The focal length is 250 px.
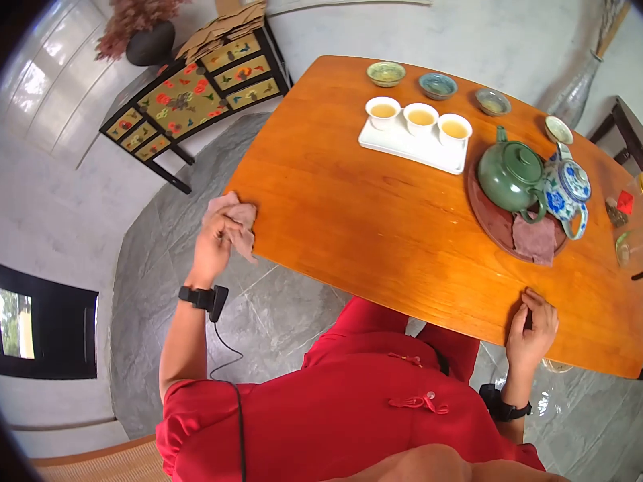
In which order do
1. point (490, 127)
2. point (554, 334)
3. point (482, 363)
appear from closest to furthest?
point (554, 334), point (490, 127), point (482, 363)

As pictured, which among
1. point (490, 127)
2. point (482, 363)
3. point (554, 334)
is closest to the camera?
point (554, 334)

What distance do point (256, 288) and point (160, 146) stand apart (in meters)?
0.92

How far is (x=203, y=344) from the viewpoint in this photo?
37.6cm

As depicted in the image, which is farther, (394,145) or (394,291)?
(394,145)

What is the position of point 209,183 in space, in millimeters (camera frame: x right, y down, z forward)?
(-756, -384, 1506)

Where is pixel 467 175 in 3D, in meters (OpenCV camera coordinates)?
(0.259, -0.121, 0.377)

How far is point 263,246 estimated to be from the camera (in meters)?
0.44

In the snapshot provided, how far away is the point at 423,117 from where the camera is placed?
0.39 meters

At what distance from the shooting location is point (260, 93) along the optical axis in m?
0.93

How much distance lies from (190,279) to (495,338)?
0.52 metres

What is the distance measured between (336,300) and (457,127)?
0.92m

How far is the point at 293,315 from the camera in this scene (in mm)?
1131

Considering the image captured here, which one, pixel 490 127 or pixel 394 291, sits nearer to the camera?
pixel 394 291

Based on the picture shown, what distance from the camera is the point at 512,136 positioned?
400mm

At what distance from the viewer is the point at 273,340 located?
3.708ft

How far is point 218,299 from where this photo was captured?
42.4 cm

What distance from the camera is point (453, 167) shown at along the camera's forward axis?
1.291 ft

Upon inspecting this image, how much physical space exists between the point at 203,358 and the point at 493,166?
0.60 meters

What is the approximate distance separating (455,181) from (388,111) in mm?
182

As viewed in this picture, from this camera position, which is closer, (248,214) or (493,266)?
(493,266)

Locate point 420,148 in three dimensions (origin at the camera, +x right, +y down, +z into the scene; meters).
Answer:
(0.184, -0.177, 0.420)

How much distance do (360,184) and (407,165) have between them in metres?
0.10
